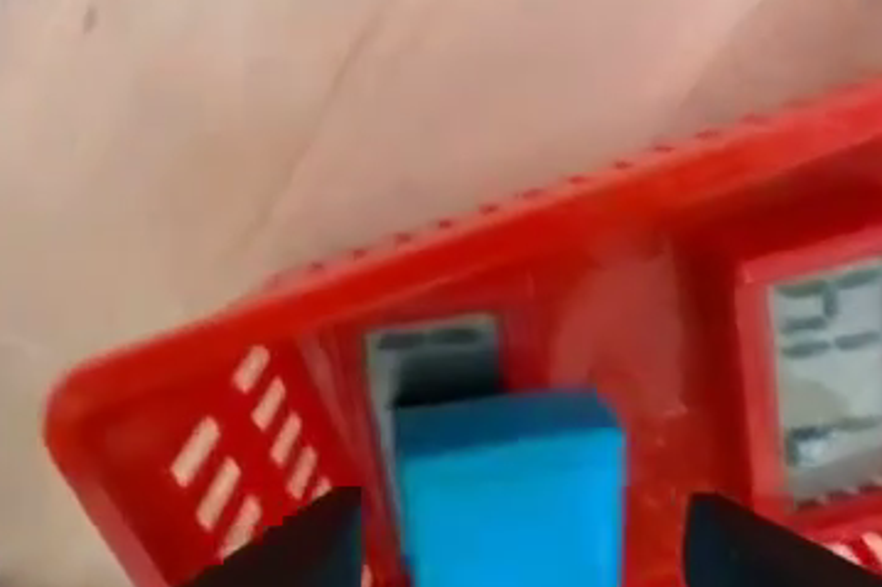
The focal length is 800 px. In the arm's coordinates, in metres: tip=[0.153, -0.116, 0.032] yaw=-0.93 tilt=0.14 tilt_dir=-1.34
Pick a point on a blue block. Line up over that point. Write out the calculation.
Blue block: at (507, 462)
Going straight down, the gripper lands at: (499, 469)
Gap right in the picture ≈ 0.001 m
Gap up in the picture ≈ 0.001 m
Picture right, in the arm's axes = (cos(yaw), sin(yaw)) = (cos(-0.93), sin(-0.93)) = (0.598, -0.802)
Picture up, in the arm's axes = (-sin(yaw), cos(yaw)) = (0.802, 0.598)
Move = gap right · picture right + gap up · picture up = 0.001 · (0.598, -0.802) + 0.001 · (0.802, 0.598) = (0.001, 0.000) m
Target = tip + move = (0.153, -0.116) + (0.001, 0.000) = (0.154, -0.116) m
Distance to move = √(0.001² + 0.000²) = 0.001 m
Lined up already (within 0.02 m)? 0.001 < 0.02, so yes
